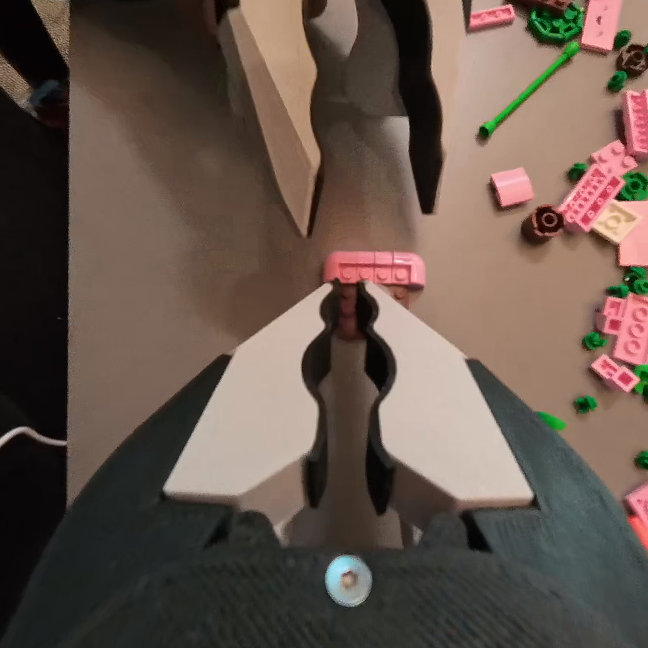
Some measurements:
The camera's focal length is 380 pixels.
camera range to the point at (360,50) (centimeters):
15.8
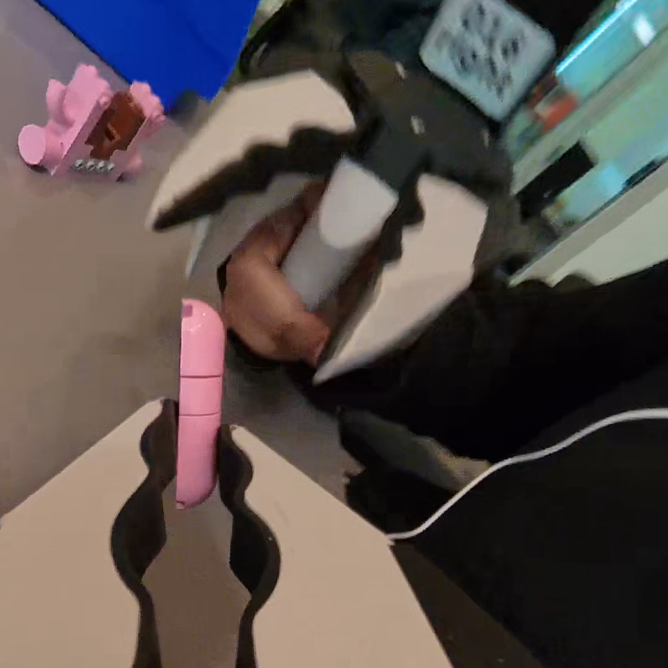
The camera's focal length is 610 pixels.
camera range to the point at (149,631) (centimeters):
7.0
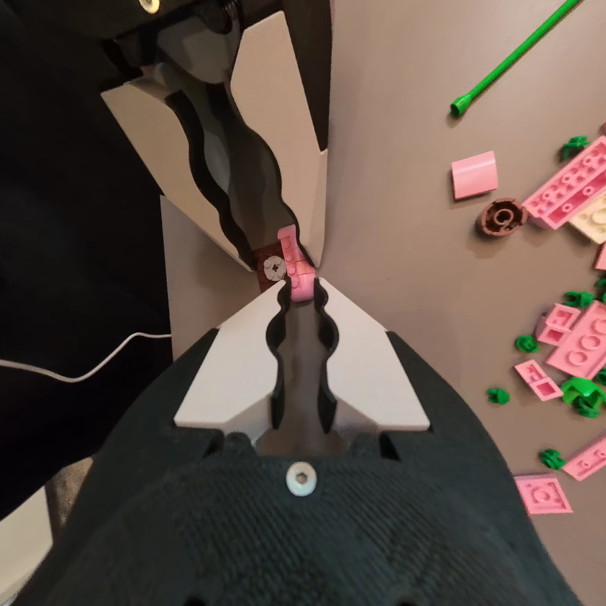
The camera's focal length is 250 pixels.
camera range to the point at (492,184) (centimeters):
11.4
